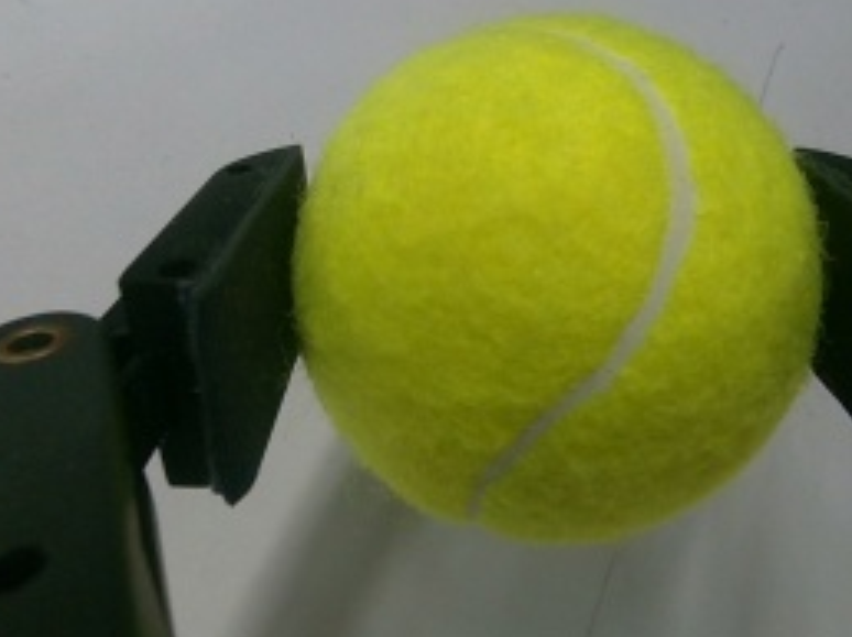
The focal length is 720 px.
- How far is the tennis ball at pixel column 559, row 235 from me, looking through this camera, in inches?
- Close to 2.9 inches.
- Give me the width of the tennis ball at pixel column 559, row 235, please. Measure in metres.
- Around 0.065 metres across.
